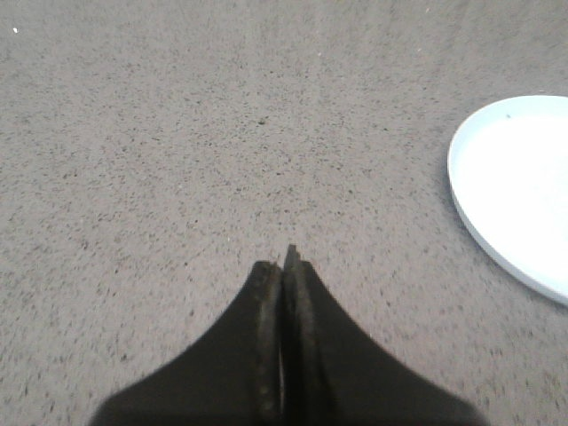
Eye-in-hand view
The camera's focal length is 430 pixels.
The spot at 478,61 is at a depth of 39.9 cm.
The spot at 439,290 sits 25.8 cm from the camera.
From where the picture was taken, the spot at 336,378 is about 6.7 cm away.
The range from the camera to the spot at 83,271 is 26.3 cm.
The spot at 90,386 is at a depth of 22.2 cm.
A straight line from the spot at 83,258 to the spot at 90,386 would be 7.8 cm long.
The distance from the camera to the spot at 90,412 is 21.5 cm.
